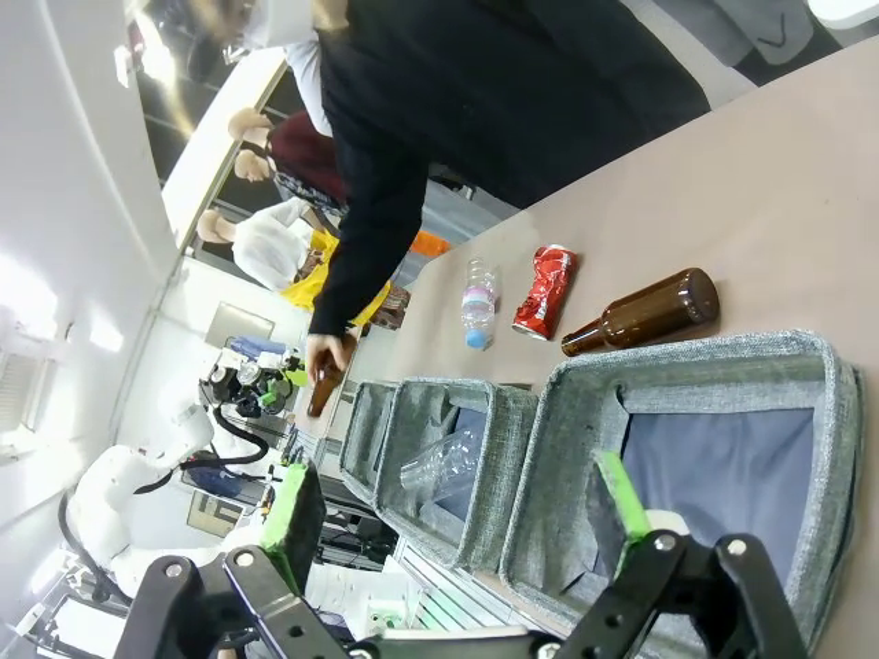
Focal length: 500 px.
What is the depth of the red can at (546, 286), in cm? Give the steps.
Actual size: about 12.7 cm
Endpoints: (530, 336), (560, 246)
Apparent size = sqrt((560 - 530)^2 + (336 - 246)^2) = 95 px
Depth = focal length * actual size / apparent size = 500 * 12.7 / 95 = 66.8 cm
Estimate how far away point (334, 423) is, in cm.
250.9
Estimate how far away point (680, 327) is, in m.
0.419
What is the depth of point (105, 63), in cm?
206.3
